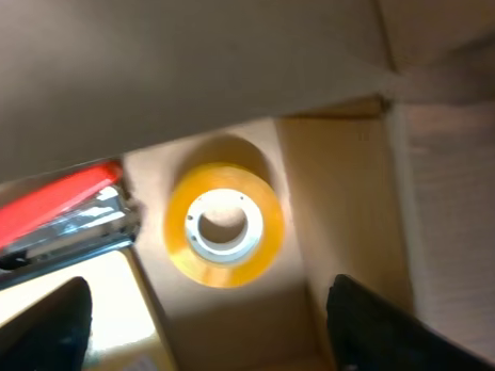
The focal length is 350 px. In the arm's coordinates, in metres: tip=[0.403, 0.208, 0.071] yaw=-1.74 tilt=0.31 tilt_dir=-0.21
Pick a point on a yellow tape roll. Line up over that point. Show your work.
Yellow tape roll: at (219, 265)
Going straight down, the gripper lands at: (203, 231)
Gap right in the picture ≈ 0.008 m
Gap up in the picture ≈ -0.016 m
Picture right, in the arm's axes = (cos(yaw), sin(yaw)) = (cos(-1.74), sin(-1.74)) = (-0.168, -0.986)
Picture up, in the arm's axes = (-sin(yaw), cos(yaw)) = (0.986, -0.168)
Move = gap right · picture right + gap up · picture up = 0.008 · (-0.168, -0.986) + (-0.016) · (0.986, -0.168) = (-0.017, -0.005) m
Target = tip + move = (0.403, 0.208) + (-0.017, -0.005) = (0.386, 0.203) m
Distance to move = √((-0.017)² + (-0.005)²) = 0.018 m
Lined up already (within 0.02 m)? 0.018 < 0.02, so yes
